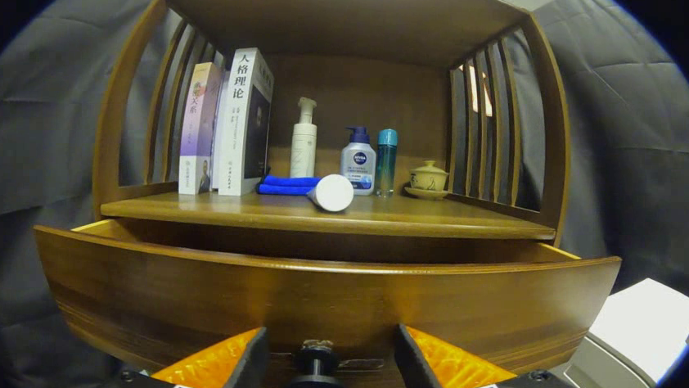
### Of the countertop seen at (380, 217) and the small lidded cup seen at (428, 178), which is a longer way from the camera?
the small lidded cup

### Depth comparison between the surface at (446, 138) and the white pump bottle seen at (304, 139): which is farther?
the surface at (446, 138)

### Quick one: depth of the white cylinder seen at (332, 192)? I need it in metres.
0.249 m

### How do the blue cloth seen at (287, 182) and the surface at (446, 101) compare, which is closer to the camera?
the blue cloth seen at (287, 182)

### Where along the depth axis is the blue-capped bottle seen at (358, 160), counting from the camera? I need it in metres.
0.462 m

